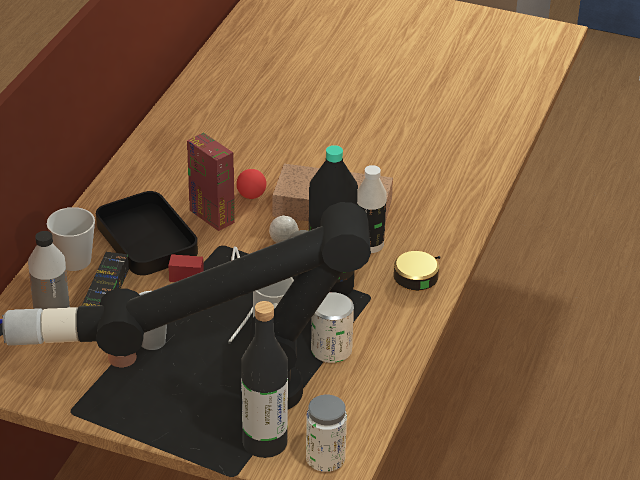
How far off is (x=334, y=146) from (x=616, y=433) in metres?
1.258

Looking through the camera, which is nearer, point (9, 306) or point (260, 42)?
point (9, 306)

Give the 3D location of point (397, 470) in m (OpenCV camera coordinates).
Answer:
(0.174, 0.518, 3.768)

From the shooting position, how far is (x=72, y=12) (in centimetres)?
530.0

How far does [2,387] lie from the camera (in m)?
2.943

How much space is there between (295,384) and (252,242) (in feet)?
1.471

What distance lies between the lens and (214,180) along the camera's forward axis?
3.229m

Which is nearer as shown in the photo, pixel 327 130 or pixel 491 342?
pixel 327 130

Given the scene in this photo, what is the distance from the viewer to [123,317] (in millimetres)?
2773

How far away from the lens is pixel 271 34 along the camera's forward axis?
3879mm

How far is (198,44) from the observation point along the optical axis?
3.951m

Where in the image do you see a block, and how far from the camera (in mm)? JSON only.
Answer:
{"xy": [184, 267], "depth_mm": 3150}

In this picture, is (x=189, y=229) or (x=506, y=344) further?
(x=506, y=344)

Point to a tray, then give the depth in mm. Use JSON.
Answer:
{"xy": [146, 231], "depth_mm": 3290}

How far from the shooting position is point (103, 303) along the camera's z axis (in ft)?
9.254

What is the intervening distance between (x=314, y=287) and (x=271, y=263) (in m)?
0.085

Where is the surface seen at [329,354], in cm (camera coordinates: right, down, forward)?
(1.7, 20.4, 298.8)

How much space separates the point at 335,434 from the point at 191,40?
1438 millimetres

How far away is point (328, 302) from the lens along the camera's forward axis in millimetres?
2967
